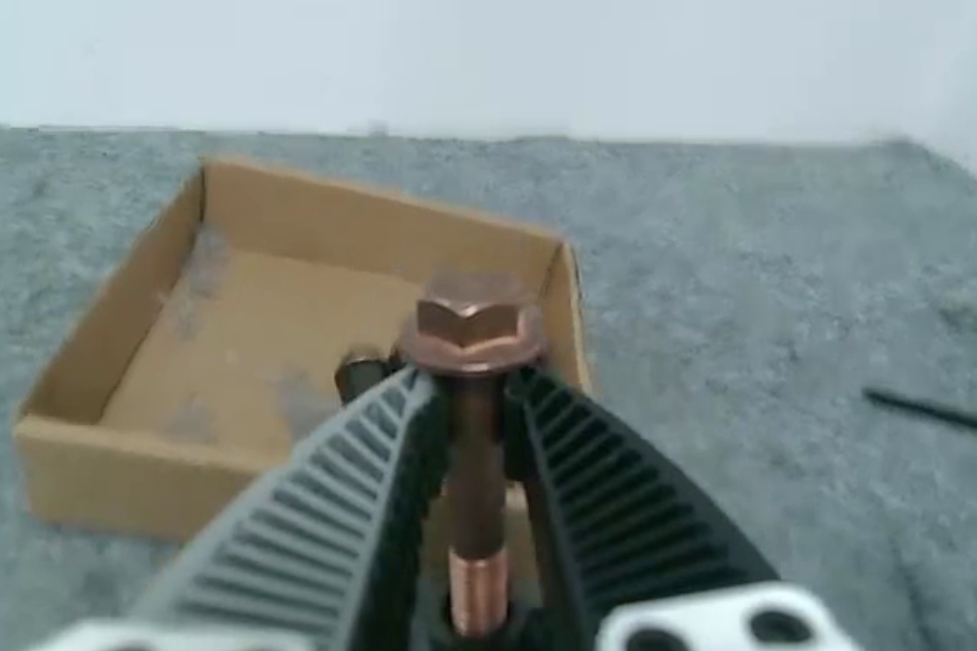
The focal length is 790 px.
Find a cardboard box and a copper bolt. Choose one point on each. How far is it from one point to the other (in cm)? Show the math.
Cardboard box: at (170, 398), depth ≈ 26.7 cm
Copper bolt: at (475, 328), depth ≈ 11.7 cm
Offset in the image plane ≈ 11.9 cm
Depth offset = 26.7 - 11.7 = 15.0 cm
Total distance = √(offset in the image plane² + depth offset²) = √(11.9² + 15.0²) = 19.1 cm
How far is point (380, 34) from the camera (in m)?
0.43
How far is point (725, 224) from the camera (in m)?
0.46
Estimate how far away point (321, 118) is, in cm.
44.8
